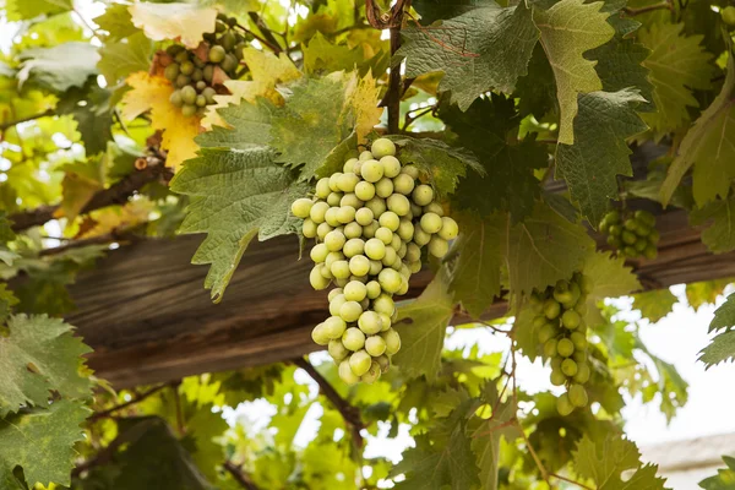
Physically, the bunch of white grapes seen at 370,254 is about 0.2 metres in length.
The camera's distance to the wooden beam comes out to 1.7 metres.
